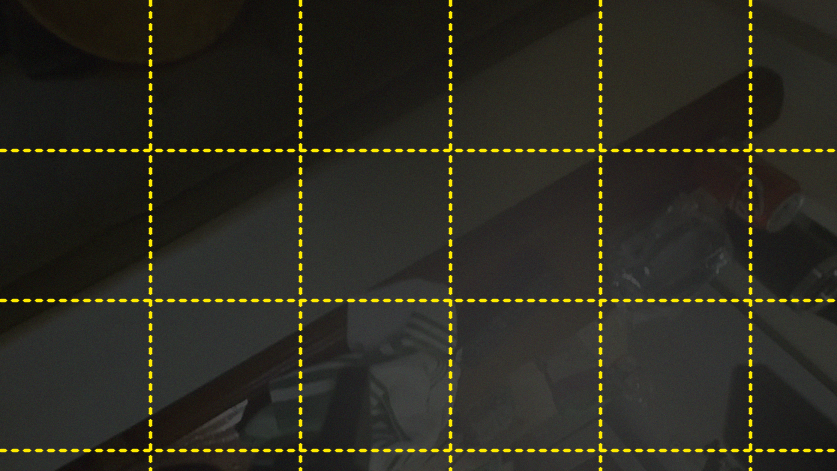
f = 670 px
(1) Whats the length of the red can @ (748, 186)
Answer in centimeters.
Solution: 13.2 centimeters.
